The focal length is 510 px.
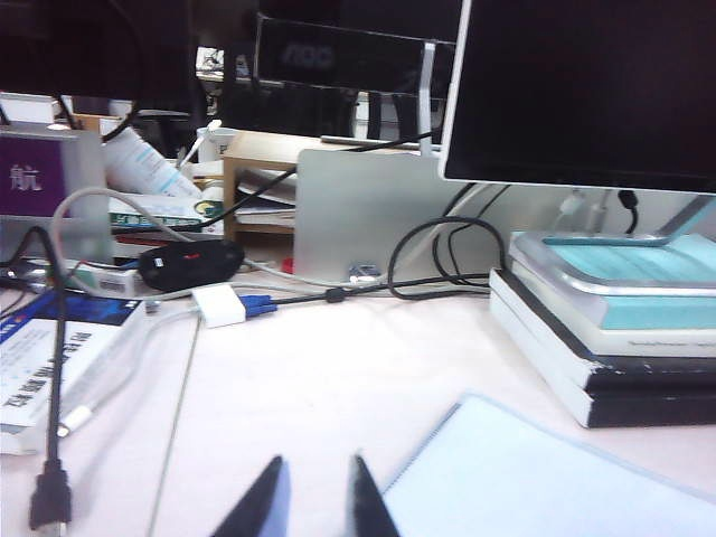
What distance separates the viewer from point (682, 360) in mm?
437

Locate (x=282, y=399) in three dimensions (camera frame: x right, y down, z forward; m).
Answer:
(-0.067, 0.103, 0.402)

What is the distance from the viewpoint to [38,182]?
0.495 metres

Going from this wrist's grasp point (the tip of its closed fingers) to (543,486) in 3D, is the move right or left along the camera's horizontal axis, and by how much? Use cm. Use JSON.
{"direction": "right", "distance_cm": 12.9}

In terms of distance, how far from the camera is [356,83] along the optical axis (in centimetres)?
68.6

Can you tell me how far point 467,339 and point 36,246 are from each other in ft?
1.464

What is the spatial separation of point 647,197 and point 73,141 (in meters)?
0.595

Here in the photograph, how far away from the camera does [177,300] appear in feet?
1.727

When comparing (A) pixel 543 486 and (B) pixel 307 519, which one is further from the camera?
(A) pixel 543 486

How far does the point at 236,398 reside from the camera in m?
0.397

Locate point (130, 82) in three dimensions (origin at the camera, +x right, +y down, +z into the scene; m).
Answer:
(-0.269, -0.213, 0.579)

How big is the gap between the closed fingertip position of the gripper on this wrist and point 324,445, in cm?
28.0

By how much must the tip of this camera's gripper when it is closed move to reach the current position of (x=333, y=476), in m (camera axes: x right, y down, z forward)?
(-0.013, 0.098, 0.241)

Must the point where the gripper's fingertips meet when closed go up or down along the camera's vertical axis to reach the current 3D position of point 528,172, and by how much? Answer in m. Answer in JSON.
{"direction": "up", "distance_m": 0.118}

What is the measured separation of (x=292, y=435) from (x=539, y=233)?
0.339 metres

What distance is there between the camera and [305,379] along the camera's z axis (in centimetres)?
42.8

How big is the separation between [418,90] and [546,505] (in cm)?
53.7

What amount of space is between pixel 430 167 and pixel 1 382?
0.435 m

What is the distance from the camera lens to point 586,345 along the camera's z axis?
0.435 meters

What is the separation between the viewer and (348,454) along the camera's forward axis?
355 mm

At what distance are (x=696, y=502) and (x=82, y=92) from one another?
2.264ft

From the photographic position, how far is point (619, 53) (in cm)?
39.8

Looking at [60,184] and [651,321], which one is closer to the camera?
[651,321]

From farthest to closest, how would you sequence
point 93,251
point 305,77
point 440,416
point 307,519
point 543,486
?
point 305,77 > point 93,251 > point 440,416 > point 543,486 > point 307,519

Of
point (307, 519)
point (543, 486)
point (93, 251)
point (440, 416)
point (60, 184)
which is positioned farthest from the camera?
point (93, 251)

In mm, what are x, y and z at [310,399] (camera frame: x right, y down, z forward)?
(-46, 104, 405)

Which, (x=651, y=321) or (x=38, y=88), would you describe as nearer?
(x=651, y=321)
